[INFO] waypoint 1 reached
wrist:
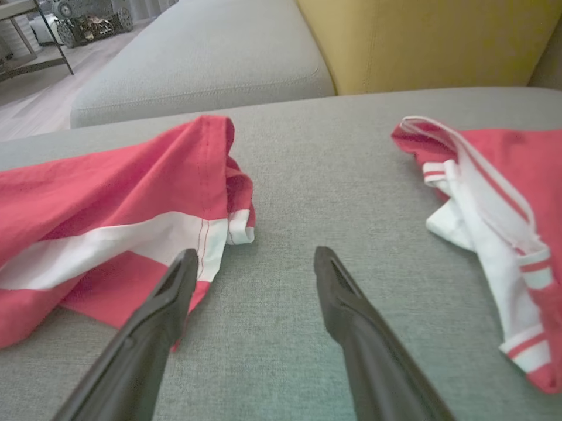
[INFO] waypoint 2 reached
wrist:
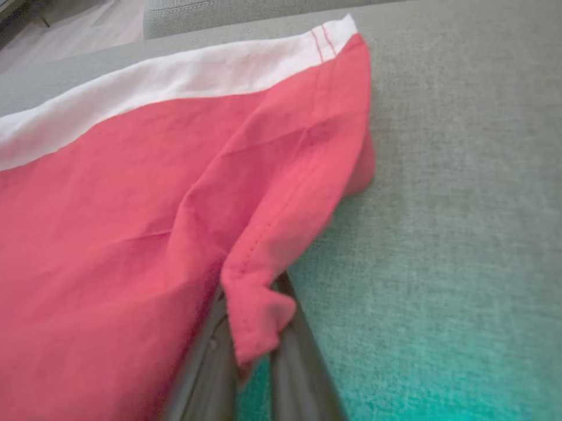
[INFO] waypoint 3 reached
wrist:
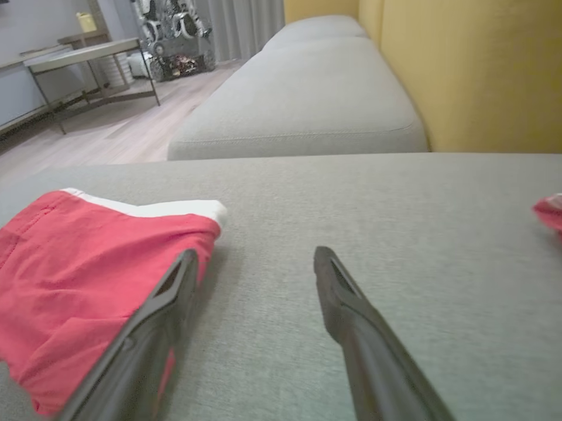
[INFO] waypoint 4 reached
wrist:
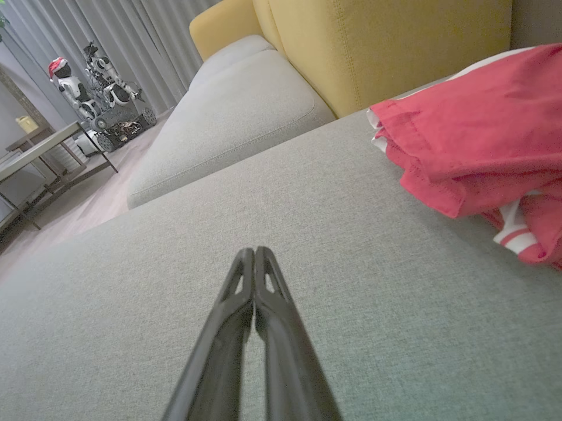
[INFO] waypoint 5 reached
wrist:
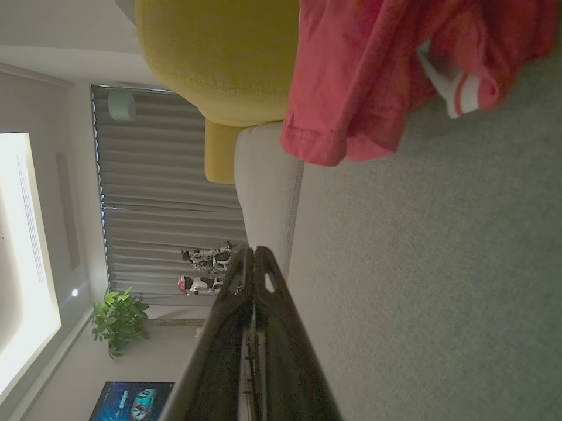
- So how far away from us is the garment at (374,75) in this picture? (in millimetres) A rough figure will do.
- About 141 millimeters.
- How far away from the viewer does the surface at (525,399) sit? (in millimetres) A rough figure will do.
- About 119 millimeters.
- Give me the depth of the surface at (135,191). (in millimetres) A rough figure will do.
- About 3760 millimeters.
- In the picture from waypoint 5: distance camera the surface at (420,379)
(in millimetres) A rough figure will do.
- About 169 millimeters.
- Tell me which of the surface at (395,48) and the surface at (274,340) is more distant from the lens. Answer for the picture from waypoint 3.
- The surface at (395,48).
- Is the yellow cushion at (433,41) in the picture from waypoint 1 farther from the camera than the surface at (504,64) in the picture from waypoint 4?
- Yes.
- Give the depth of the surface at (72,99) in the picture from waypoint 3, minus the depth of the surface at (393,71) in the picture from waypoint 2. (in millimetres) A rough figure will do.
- 2284 millimeters.
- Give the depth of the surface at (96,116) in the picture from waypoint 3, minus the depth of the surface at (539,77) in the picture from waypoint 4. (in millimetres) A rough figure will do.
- 2018 millimeters.
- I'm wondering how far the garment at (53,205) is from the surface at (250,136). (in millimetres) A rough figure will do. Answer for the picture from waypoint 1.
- About 197 millimeters.
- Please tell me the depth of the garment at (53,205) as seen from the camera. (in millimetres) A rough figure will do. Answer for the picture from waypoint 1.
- About 166 millimeters.
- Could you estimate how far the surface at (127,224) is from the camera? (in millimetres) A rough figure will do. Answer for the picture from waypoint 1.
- About 165 millimeters.
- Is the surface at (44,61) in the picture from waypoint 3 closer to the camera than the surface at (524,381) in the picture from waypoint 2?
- No.
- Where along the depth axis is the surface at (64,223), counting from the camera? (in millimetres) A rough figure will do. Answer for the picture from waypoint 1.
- About 163 millimeters.
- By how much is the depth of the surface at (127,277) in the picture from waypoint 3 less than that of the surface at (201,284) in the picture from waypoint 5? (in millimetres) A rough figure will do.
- 3650 millimeters.
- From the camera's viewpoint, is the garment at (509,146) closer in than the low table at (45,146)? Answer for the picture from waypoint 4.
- Yes.
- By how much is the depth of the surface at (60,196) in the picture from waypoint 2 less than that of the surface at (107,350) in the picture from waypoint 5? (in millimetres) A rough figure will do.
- 3052 millimeters.
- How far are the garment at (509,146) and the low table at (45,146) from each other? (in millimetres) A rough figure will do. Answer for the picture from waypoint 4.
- About 2456 millimeters.
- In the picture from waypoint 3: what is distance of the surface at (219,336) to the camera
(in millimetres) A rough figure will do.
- About 190 millimeters.
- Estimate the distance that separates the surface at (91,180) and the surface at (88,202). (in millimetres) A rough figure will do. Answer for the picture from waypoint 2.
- About 11 millimeters.
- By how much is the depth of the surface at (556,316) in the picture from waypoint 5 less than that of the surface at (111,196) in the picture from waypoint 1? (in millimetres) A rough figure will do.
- 58 millimeters.
